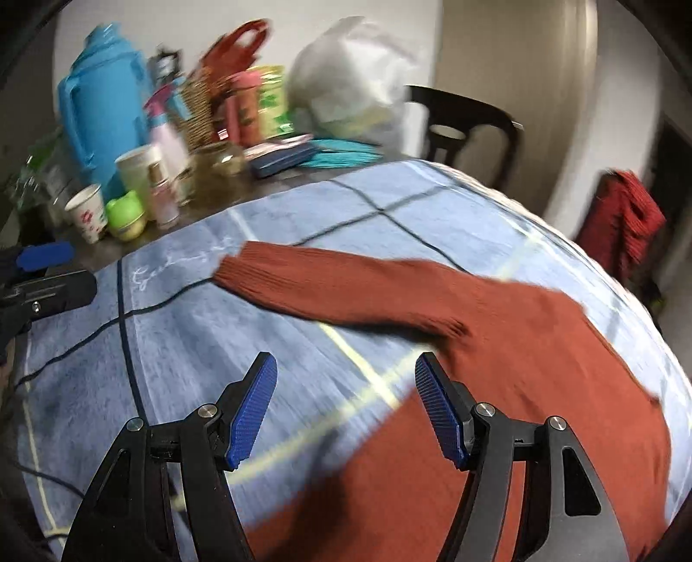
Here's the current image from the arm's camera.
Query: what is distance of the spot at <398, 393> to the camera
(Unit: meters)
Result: 0.162
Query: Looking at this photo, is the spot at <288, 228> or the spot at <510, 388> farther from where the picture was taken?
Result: spot at <288, 228>
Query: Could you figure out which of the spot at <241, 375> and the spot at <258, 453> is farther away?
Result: spot at <241, 375>
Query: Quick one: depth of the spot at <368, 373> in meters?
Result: 0.170
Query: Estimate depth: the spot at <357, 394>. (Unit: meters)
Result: 0.160
